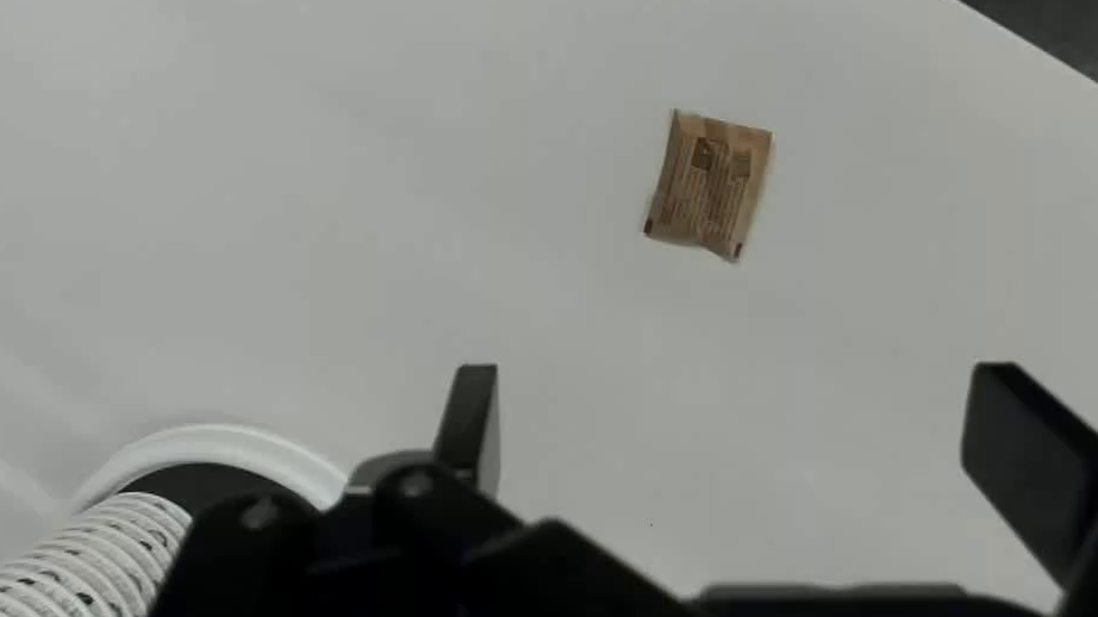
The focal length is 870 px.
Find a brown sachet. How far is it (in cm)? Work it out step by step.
Pixel: (710, 187)
Edge pixels: (692, 246), (726, 121)
Apparent span = sqrt((726 - 692)**2 + (246 - 121)**2) = 130 px
True span ~ 6.2 cm
Distance from the camera = focal length * true span / apparent span = 870 * 6.2 / 130 = 41.5 cm
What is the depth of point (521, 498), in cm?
46.7
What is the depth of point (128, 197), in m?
0.481
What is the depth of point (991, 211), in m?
0.402
